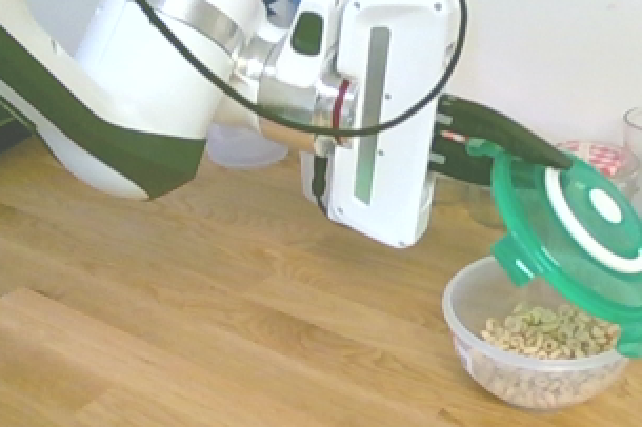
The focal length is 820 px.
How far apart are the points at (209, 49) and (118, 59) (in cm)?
5.7
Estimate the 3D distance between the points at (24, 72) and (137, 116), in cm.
8.7
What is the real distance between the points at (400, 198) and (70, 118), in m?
0.246
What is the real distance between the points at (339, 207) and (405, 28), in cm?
16.1
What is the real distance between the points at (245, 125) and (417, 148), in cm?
13.6
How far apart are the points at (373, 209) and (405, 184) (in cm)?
3.9
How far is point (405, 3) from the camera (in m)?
0.540
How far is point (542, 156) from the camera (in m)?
0.568
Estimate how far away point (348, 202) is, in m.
0.644
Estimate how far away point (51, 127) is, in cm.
47.5
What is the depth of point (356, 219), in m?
0.649
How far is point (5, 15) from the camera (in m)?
0.402
